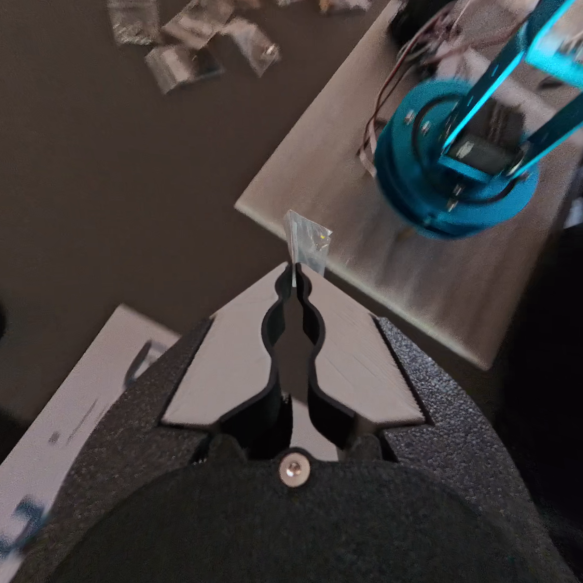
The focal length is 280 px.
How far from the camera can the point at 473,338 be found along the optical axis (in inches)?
10.11

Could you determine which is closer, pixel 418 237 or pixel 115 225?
pixel 115 225

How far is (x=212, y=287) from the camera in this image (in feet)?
0.769

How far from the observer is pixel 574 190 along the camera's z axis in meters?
0.304

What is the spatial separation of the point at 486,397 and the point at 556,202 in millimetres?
231

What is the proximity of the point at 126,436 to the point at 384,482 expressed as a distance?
0.179 ft

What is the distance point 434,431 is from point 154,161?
27.8cm

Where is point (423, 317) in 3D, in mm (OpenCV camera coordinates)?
(123, 24, 253)

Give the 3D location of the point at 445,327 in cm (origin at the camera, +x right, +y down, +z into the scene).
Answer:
(14.5, 3.3, 25.4)

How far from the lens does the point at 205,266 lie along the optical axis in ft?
0.775

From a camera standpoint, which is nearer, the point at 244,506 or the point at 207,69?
the point at 244,506

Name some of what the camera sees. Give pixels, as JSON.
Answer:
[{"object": "small clear plastic bag", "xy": [308, 238]}]

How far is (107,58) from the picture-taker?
252mm

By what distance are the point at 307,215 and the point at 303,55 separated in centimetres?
17.5

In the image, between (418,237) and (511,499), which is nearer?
(511,499)

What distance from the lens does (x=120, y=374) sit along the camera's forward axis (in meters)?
0.215

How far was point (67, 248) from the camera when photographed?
8.80 inches

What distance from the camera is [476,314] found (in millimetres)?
261
